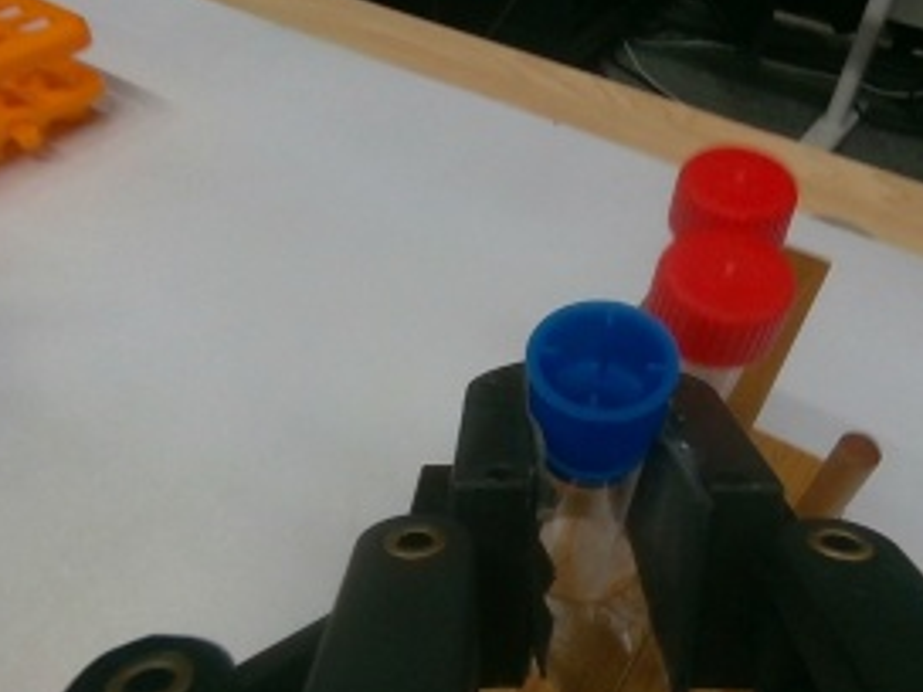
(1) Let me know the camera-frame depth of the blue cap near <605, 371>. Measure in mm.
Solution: 71 millimetres
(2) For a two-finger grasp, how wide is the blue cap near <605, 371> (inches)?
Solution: 0.5 inches
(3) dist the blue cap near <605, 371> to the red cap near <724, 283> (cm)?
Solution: 4.5 centimetres
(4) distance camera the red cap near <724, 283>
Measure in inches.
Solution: 4.3 inches
